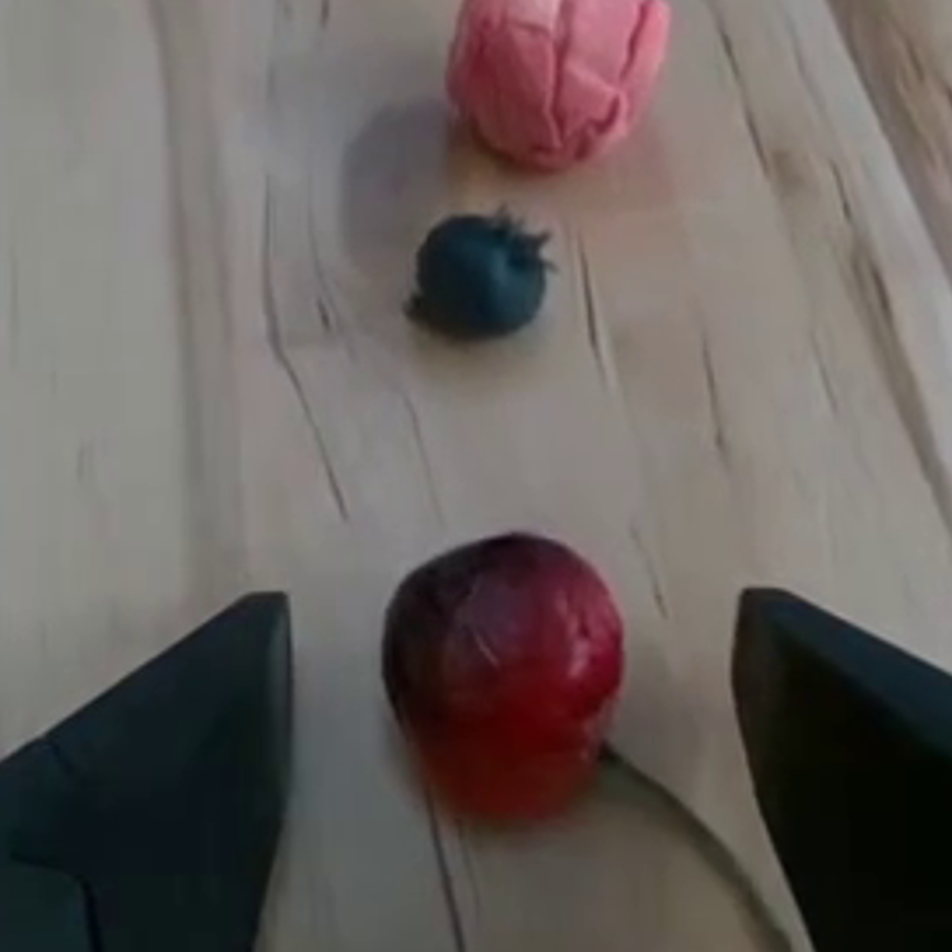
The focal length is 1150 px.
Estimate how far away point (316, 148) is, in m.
0.153
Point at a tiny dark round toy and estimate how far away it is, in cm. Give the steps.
Position in the image: (481, 260)
Endpoints: (418, 274), (547, 274)
Span in pixels = 547 - 418 = 129 px
Actual span: about 1.5 cm
Depth = focal length * actual span / span in pixels = 1150 * 1.5 / 129 = 13.4 cm
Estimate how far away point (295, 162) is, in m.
0.152
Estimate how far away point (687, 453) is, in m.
0.131
